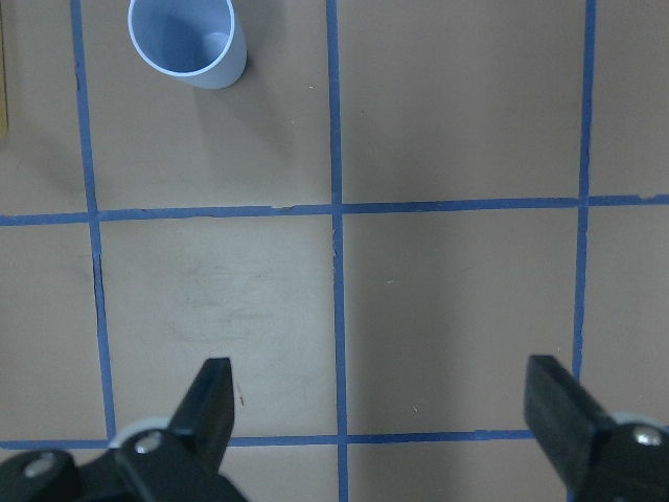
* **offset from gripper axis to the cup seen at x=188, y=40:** Left: 6 inches, up: 7 inches
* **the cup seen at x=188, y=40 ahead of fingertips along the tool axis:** 13 inches
